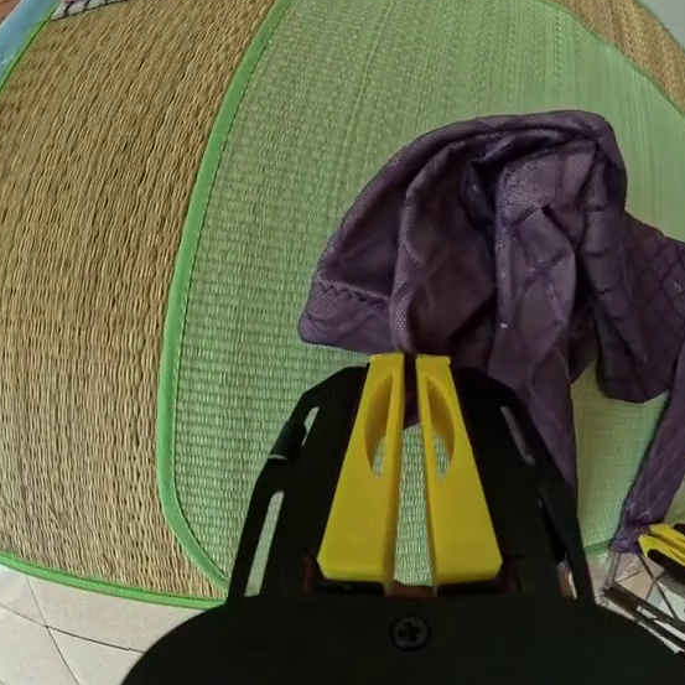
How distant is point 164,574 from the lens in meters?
0.233

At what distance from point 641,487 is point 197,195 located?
56.8cm

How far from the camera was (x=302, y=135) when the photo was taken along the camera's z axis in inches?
10.11

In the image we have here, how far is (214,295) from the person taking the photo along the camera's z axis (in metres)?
0.246

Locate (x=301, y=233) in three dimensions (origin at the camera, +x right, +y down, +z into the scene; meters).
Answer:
(-0.032, -0.081, 0.257)

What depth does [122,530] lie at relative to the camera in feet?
0.752

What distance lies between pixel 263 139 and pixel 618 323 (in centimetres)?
34.6

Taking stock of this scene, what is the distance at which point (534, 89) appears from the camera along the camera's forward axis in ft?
0.967

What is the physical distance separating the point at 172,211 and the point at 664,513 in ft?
2.229

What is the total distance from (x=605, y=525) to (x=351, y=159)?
1.614 feet

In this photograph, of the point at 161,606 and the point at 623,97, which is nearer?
the point at 161,606

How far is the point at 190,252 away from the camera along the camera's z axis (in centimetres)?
24.3

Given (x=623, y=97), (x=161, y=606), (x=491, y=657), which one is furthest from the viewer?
(x=623, y=97)

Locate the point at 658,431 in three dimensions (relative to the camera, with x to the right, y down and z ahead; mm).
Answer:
(403, 112, 315)

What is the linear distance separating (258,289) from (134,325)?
9.7cm

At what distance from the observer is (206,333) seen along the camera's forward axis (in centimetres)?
24.5

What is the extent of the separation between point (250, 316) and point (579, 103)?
0.448 metres

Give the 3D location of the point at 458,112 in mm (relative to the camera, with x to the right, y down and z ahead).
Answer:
(100, -223, 280)

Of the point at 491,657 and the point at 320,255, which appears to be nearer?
the point at 491,657

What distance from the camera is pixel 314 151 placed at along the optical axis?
10.17 inches

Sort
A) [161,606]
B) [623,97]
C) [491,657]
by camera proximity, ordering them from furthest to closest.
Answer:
1. [623,97]
2. [161,606]
3. [491,657]

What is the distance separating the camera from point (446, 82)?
278 millimetres

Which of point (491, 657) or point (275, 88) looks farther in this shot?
point (275, 88)
